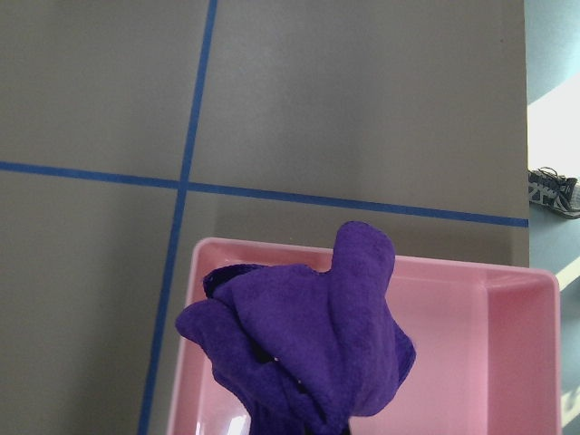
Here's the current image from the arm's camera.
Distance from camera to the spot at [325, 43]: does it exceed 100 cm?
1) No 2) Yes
1
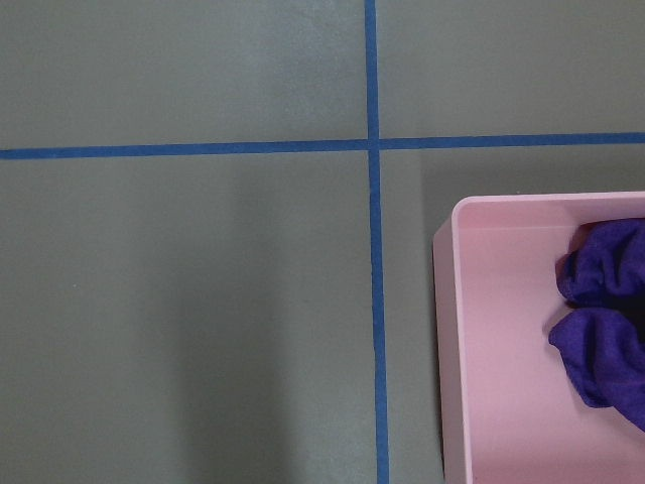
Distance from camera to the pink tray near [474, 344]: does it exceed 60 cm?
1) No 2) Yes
1
